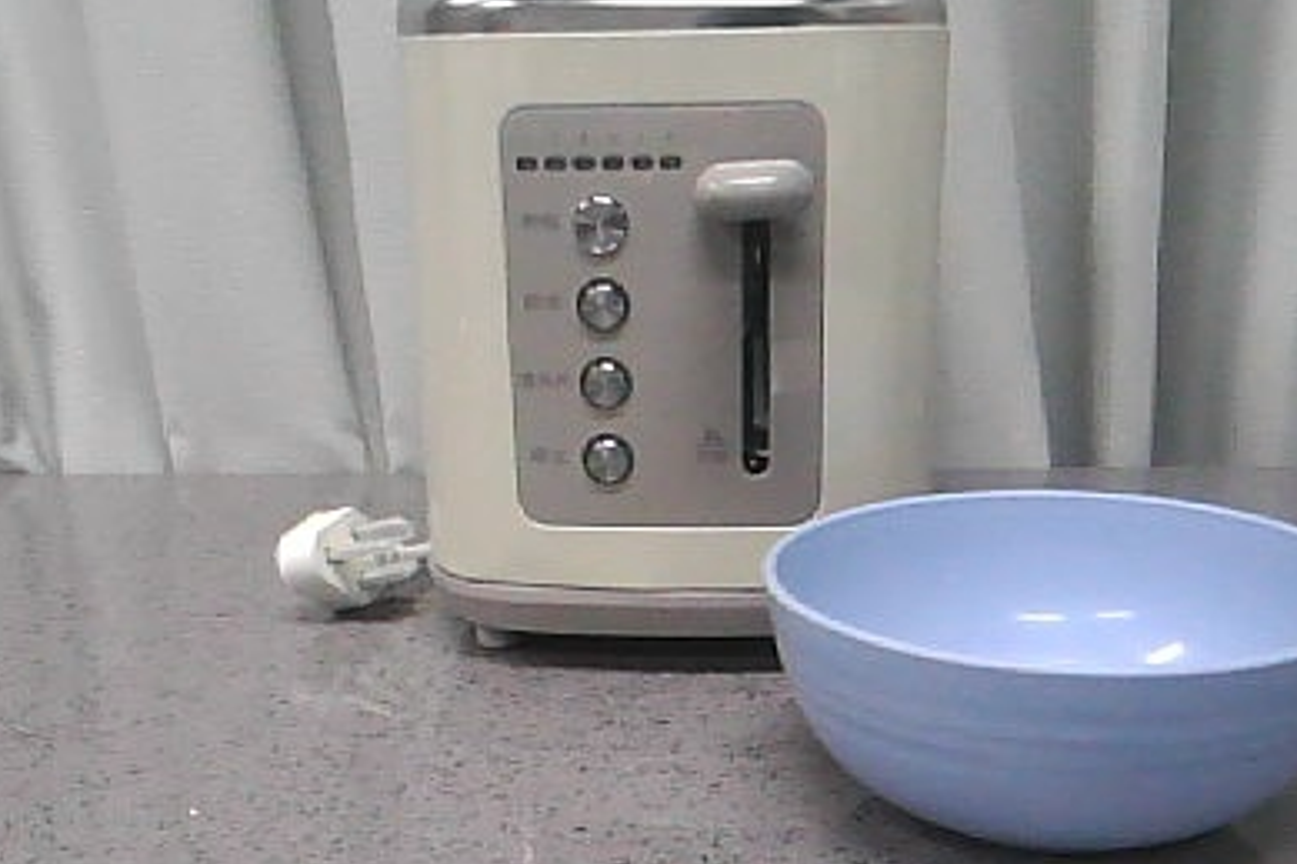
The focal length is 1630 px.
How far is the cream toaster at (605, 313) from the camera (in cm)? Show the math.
Actual span ≈ 13.7 cm
Endpoints: (421, 315), (934, 310)
Span in the image = sqrt((934 - 421)^2 + (315 - 310)^2) = 513 px
Depth = focal length * actual span / span in the image = 1630 * 13.7 / 513 = 43.5 cm
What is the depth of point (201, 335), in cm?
68.8
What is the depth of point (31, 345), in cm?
70.6
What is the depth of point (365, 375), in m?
0.697
